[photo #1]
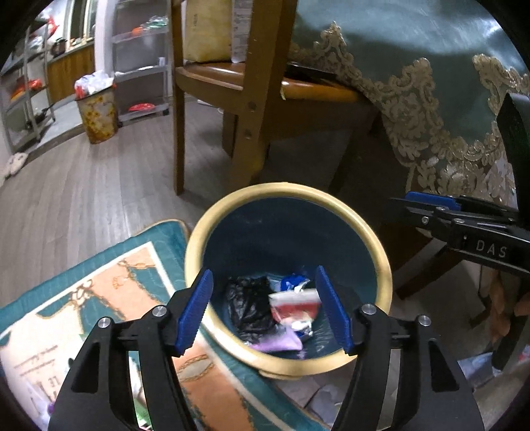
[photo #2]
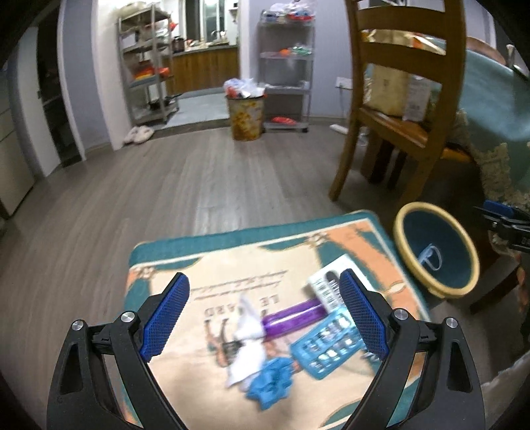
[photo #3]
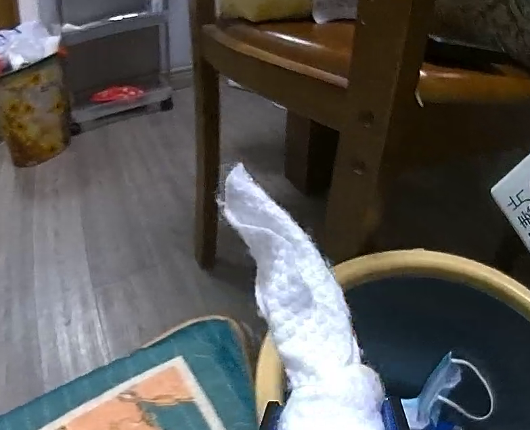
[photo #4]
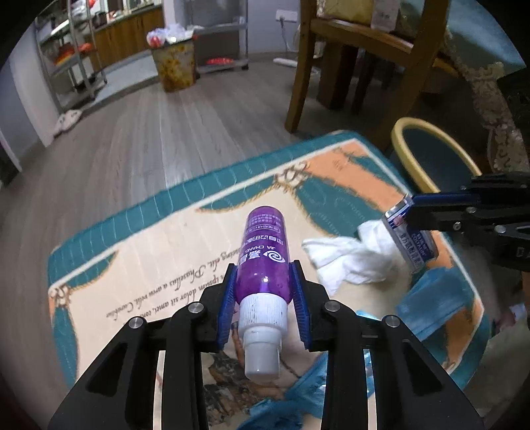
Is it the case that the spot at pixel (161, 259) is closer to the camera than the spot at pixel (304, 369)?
no
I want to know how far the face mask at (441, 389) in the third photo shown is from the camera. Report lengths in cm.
36.2 centimetres
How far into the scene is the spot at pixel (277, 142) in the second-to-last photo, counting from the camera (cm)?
108.3 centimetres
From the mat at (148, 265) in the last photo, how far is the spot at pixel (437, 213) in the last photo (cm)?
23.8 centimetres
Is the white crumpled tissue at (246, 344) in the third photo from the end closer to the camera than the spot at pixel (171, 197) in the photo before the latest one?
yes
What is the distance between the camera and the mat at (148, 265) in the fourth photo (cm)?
16.9 centimetres
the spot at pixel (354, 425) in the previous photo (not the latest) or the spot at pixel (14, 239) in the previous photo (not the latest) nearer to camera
the spot at pixel (354, 425) in the previous photo (not the latest)
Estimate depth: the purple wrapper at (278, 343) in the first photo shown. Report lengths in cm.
31.3 centimetres
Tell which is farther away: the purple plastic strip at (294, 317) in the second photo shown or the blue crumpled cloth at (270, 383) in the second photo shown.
the purple plastic strip
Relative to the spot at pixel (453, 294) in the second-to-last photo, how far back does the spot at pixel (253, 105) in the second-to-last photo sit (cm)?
96.2 centimetres
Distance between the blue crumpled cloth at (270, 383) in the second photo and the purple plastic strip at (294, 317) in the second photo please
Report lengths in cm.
9.6 centimetres
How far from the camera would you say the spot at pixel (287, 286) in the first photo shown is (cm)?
40.9 centimetres
